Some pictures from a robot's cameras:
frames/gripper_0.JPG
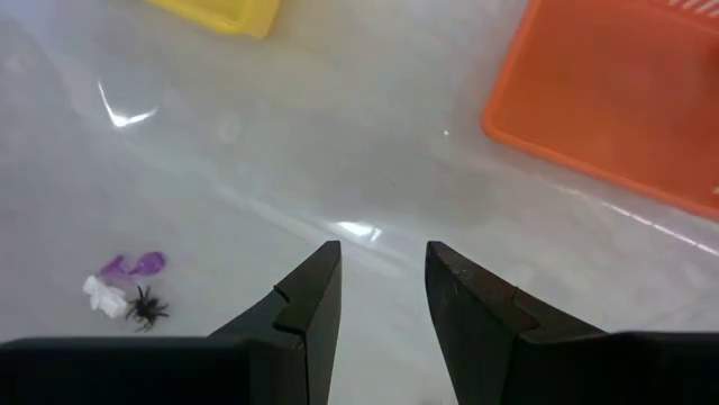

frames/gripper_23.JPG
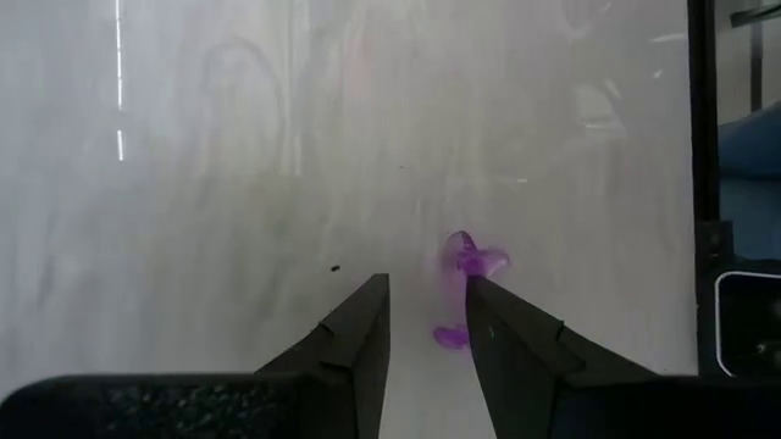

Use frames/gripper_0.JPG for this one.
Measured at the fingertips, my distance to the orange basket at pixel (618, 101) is 0.182 m.
